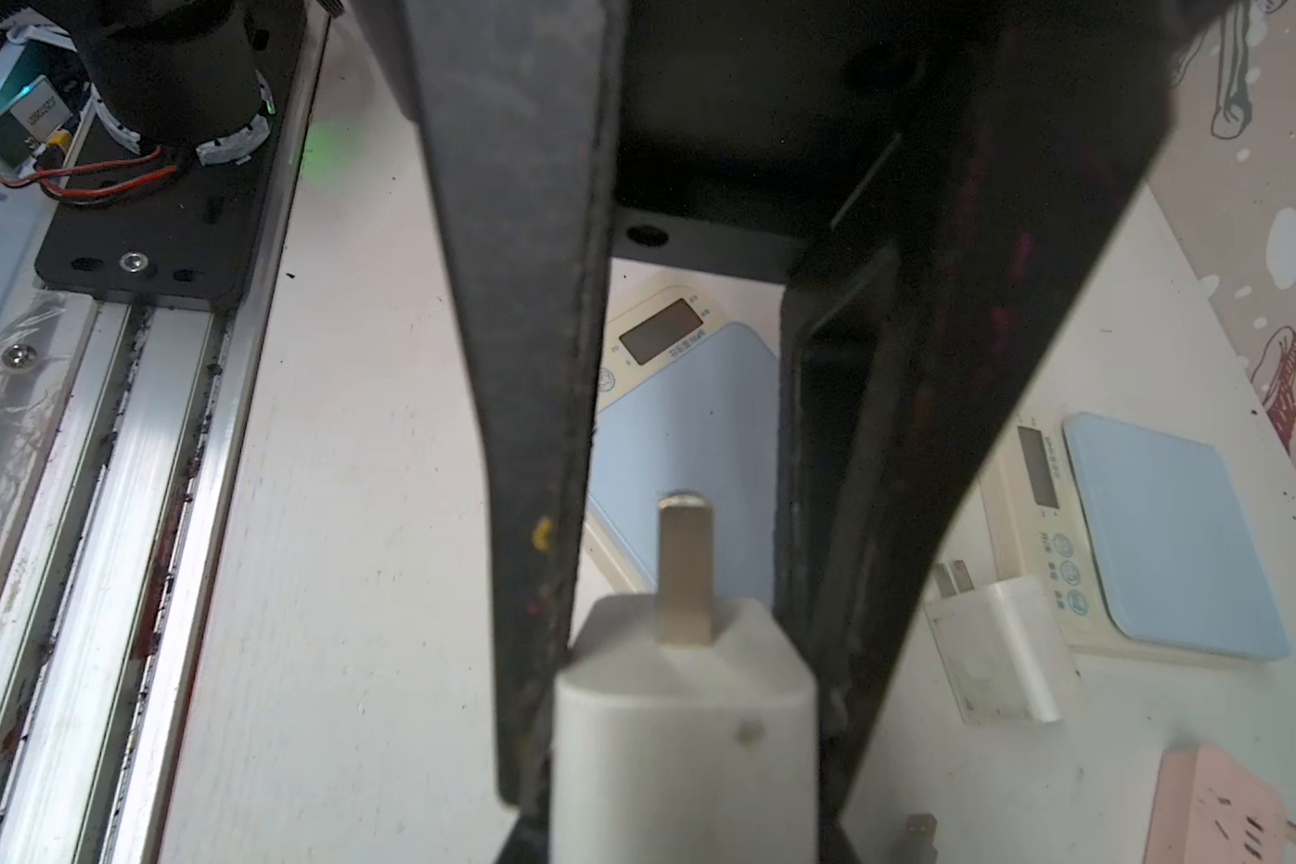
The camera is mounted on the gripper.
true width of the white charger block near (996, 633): 0.055 m
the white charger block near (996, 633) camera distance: 0.283 m
